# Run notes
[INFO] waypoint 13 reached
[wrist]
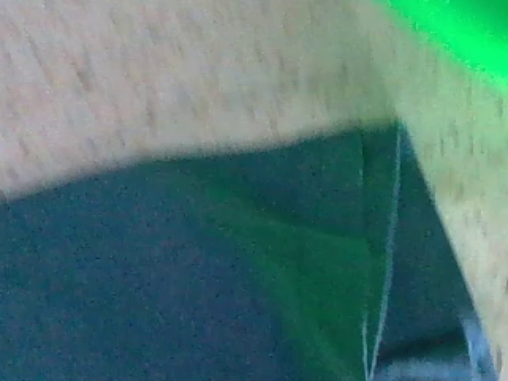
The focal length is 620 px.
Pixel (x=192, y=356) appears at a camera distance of 0.188 m.
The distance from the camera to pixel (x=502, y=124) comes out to 0.181 m.
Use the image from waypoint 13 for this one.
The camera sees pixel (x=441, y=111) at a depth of 0.184 m.
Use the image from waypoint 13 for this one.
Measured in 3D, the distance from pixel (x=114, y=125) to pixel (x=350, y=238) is 0.079 m.
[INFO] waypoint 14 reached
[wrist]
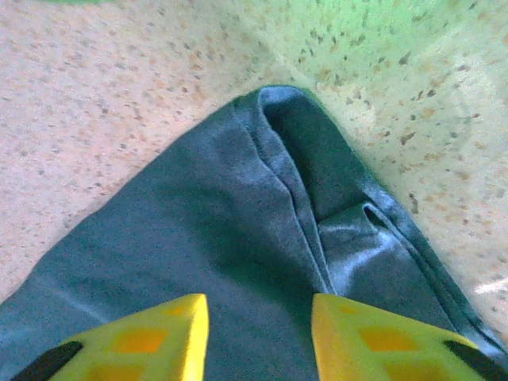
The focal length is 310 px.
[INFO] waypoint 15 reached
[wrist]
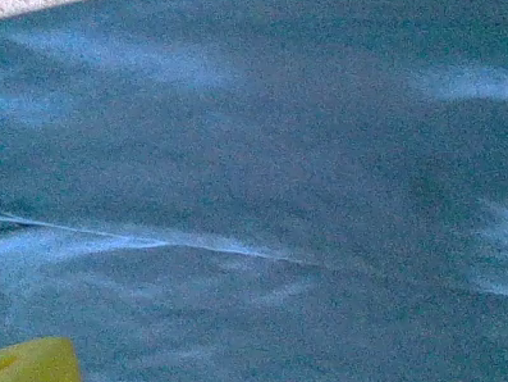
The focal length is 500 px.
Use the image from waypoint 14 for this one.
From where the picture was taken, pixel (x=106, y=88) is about 0.156 m away.
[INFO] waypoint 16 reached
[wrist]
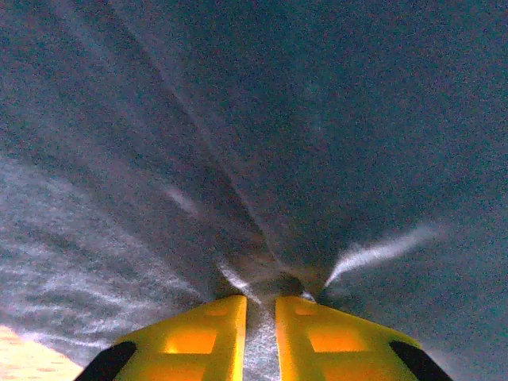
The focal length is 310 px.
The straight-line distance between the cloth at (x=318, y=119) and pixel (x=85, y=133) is 0.047 m.
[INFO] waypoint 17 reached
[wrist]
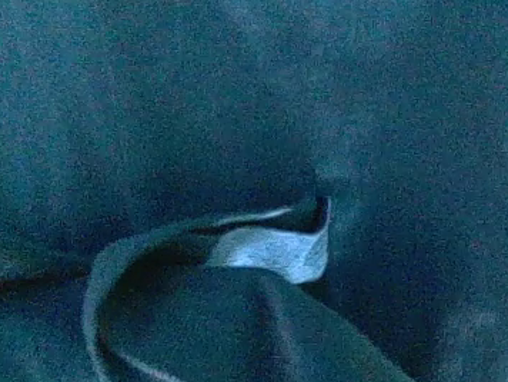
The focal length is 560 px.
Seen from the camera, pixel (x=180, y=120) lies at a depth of 0.157 m.
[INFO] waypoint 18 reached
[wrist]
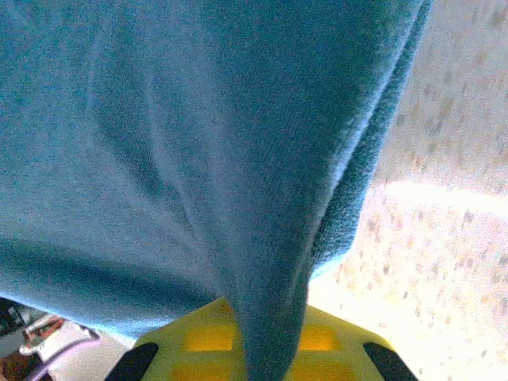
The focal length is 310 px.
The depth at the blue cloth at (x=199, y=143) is 0.118 m.
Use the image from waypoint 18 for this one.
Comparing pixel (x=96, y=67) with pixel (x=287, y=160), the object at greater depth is pixel (x=96, y=67).
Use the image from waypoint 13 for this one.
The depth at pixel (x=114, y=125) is 0.196 m.
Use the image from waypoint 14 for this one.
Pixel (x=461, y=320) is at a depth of 0.112 m.
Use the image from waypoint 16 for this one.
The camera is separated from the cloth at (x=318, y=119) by 0.059 m.
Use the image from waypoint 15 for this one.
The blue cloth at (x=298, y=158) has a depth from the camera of 0.199 m.
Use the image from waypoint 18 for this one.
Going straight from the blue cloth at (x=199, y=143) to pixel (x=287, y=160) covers 0.036 m.
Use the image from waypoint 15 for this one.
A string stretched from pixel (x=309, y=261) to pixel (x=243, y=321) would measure 0.046 m.
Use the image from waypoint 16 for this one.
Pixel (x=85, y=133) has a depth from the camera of 0.064 m.
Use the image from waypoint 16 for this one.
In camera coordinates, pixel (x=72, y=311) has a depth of 0.100 m.
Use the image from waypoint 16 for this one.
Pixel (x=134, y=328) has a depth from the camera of 0.105 m.
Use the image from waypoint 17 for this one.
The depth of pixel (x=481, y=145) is 0.119 m.
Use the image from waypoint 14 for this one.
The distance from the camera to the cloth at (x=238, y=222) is 0.137 m.
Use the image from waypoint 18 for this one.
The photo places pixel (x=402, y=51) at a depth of 0.105 m.
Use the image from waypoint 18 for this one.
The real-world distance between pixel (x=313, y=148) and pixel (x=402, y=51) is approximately 0.046 m.
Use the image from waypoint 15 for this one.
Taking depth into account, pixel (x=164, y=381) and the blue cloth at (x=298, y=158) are 0.140 m apart.
